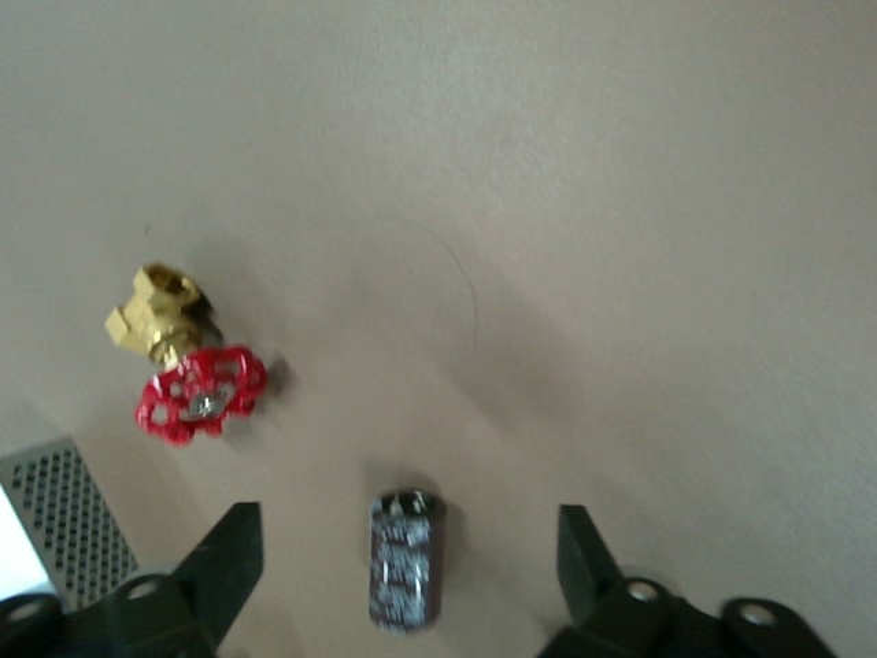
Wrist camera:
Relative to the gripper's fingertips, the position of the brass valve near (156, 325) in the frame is higher.
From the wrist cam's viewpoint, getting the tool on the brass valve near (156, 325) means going up.
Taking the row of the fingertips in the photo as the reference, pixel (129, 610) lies below it.
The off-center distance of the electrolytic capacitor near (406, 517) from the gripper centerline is 0.4 centimeters left.
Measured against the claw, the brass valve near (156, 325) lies left.
